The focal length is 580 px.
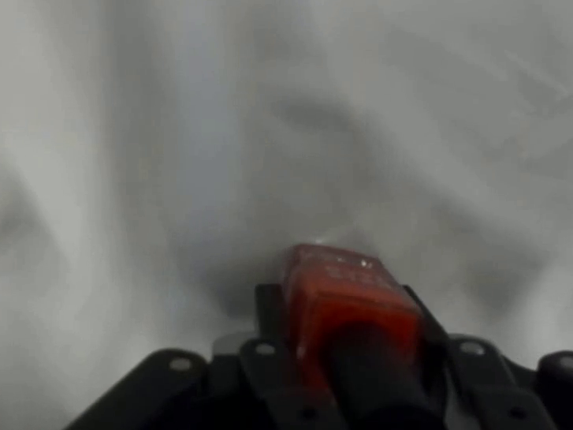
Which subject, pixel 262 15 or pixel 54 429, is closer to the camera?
pixel 262 15

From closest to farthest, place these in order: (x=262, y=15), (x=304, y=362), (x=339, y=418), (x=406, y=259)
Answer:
1. (x=339, y=418)
2. (x=304, y=362)
3. (x=262, y=15)
4. (x=406, y=259)

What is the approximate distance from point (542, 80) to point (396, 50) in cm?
4.2

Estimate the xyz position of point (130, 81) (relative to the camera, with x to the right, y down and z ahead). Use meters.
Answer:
(-0.044, -0.037, 0.160)

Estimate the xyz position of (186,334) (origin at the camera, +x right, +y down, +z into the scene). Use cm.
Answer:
(-3.2, 3.8, 17.9)

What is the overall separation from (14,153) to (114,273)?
0.046 metres

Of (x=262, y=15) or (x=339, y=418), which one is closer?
(x=339, y=418)

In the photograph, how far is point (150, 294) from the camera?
6.90 inches

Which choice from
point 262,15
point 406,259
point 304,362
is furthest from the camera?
point 406,259

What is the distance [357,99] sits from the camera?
6.57 inches

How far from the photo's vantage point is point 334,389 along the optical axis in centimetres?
12.5

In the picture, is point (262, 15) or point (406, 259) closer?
point (262, 15)

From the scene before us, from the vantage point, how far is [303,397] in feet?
0.331

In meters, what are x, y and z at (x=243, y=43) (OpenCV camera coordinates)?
(-0.012, -0.047, 0.161)

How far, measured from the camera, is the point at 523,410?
0.331 feet

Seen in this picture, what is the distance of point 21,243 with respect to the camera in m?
0.168

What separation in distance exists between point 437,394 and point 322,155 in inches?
2.88

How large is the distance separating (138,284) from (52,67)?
0.222ft

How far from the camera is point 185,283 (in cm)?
17.6

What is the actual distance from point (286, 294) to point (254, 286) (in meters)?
0.025

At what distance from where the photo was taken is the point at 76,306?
0.174 meters

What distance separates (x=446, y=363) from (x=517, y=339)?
0.074 metres

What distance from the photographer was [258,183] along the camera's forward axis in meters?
0.170
